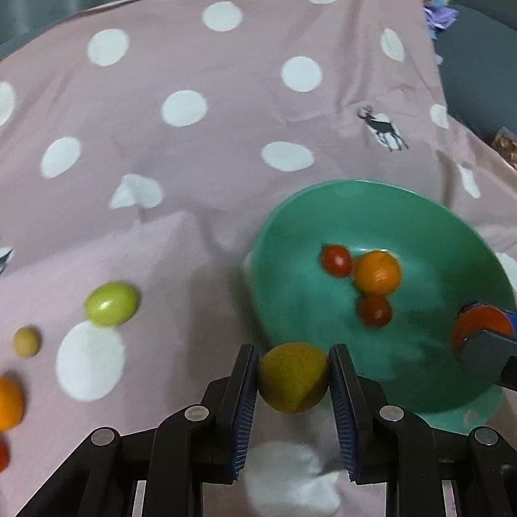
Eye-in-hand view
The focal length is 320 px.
Say someone nudges the green bowl at pixel (450, 269) straight toward the middle of the picture. Would it slide right or left?
A) left
B) right
A
If the picture were rotated 90 degrees to the left, would the yellow fruit at pixel (293, 373) sit above or below the green fruit at pixel (112, 304)?
A) above
B) below
A
Measuring each object's horizontal distance from the right edge of the image, which is closer, the green fruit at pixel (112, 304) or the yellow fruit at pixel (293, 373)?
A) the green fruit
B) the yellow fruit
B
